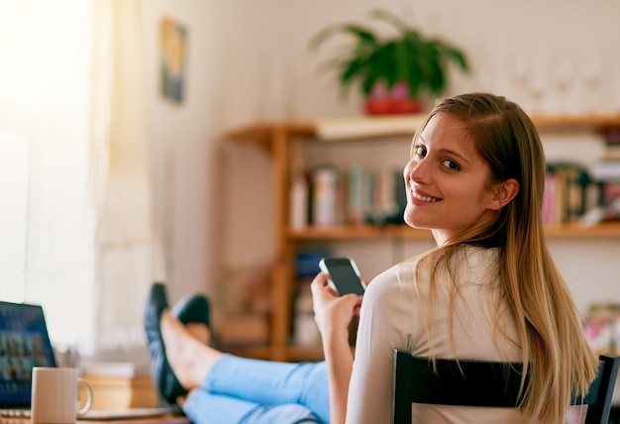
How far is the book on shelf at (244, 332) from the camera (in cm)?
403.5
